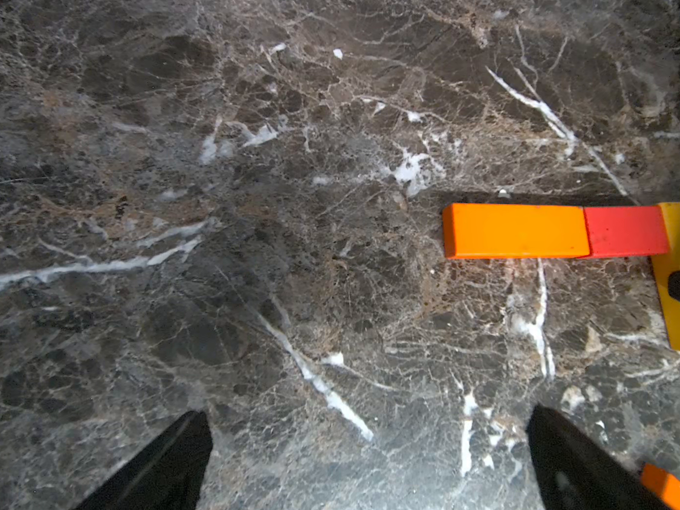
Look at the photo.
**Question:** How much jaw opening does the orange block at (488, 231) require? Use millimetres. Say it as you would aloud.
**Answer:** Thirty millimetres.

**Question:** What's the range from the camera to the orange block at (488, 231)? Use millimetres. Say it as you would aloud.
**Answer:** One hundred ninety-one millimetres.

